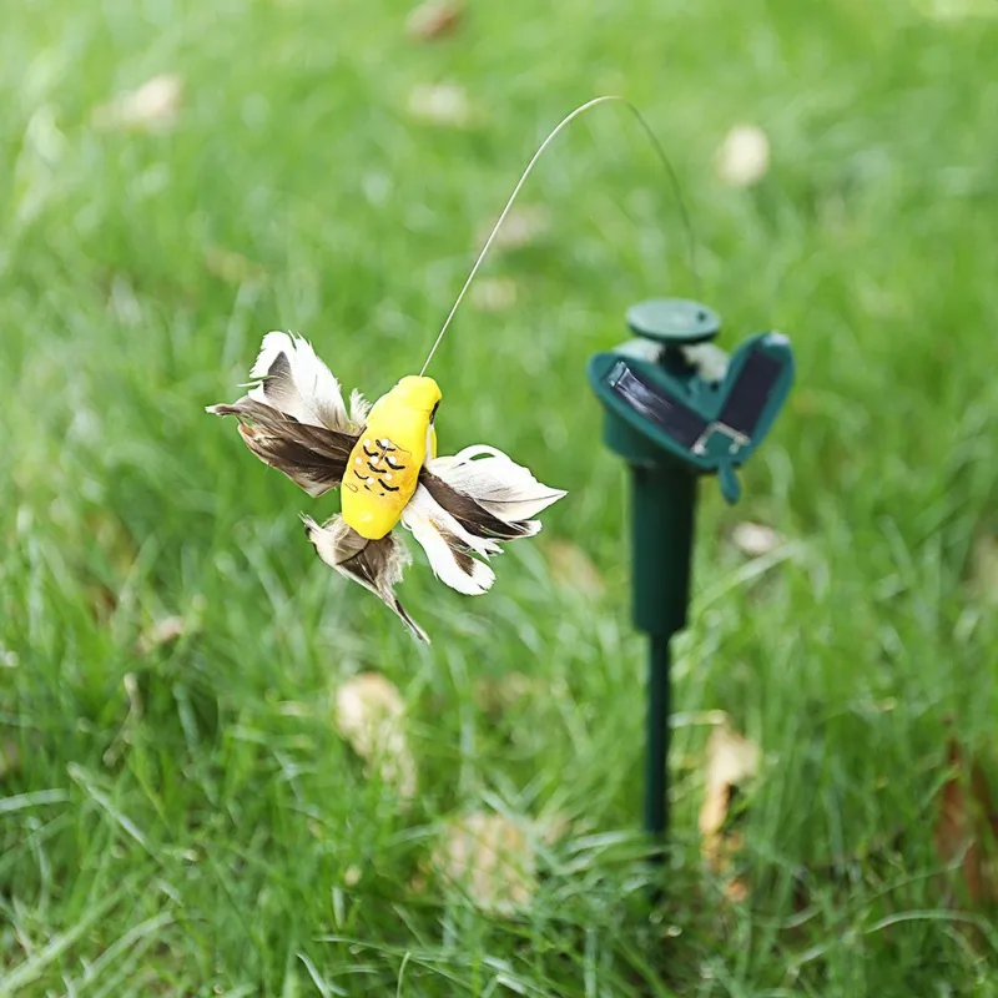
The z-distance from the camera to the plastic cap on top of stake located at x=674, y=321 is 0.91 m.
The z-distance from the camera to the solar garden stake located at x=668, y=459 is 0.90 m.
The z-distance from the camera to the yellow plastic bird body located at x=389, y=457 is 0.75 m.
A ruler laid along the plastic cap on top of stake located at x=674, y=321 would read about 0.04 m.
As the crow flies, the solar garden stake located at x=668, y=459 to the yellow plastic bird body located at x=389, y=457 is 0.19 m.
